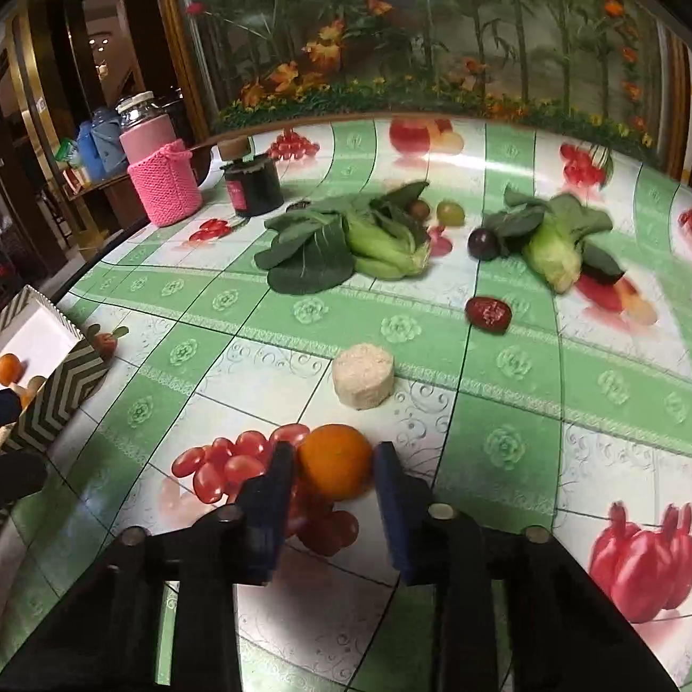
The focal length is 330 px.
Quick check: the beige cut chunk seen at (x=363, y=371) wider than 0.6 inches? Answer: yep
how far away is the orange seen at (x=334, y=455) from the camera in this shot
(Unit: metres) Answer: 0.111 metres
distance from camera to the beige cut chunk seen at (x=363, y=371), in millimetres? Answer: 144 millimetres
